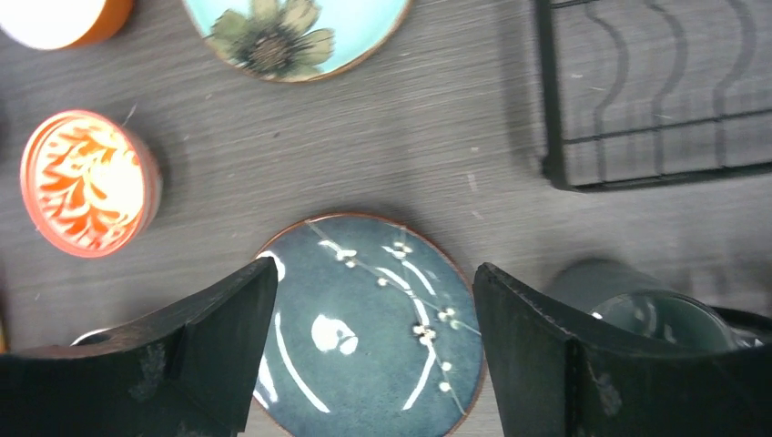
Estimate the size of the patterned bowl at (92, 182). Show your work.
True size: about 11.6 cm
Edges: (39, 125), (134, 237)
Size in the image = sqrt((134 - 39)^2 + (237 - 125)^2) = 147 px
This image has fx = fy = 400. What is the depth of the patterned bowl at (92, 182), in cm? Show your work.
Distance from the camera = focal length * true size / size in the image = 400 * 11.6 / 147 = 31.6 cm
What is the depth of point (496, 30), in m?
0.288
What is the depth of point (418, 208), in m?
0.317
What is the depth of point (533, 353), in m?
0.091
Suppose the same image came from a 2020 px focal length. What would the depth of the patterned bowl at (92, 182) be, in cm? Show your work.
Distance from the camera = focal length * true size / size in the image = 2020 * 11.6 / 147 = 159.4 cm
